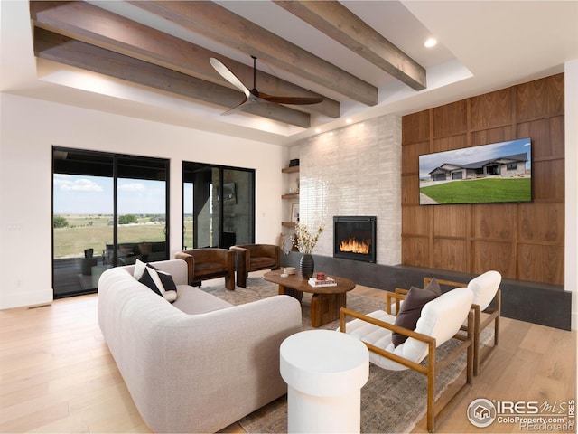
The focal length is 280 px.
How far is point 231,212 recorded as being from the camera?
21.0 ft

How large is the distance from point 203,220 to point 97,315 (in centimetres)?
273

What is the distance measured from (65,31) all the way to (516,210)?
5651 millimetres

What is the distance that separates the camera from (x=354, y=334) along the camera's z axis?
2.09 meters

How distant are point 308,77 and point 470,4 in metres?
1.84

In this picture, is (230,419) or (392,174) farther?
(392,174)

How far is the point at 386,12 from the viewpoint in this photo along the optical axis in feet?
9.12

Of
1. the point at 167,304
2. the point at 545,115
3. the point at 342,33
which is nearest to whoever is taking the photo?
the point at 167,304

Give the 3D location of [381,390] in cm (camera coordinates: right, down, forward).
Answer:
(69, 129, 206)

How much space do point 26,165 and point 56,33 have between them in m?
1.96

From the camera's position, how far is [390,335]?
2137mm

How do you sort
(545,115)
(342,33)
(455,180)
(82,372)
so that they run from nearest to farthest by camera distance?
(82,372), (342,33), (545,115), (455,180)

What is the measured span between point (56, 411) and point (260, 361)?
1.42 m

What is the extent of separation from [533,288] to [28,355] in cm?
542

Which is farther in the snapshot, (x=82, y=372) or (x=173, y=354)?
(x=82, y=372)

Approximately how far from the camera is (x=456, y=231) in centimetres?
433

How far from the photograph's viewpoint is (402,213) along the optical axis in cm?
501

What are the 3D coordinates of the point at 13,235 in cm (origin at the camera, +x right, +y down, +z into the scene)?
(-389, 26, 392)

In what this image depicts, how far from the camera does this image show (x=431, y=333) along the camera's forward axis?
5.58 ft

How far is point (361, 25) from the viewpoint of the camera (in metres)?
2.90

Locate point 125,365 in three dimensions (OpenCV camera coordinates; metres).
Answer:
(-1.06, 0.96, 1.79)

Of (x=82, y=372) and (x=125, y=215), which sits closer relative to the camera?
(x=82, y=372)

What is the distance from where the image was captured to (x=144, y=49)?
3021mm
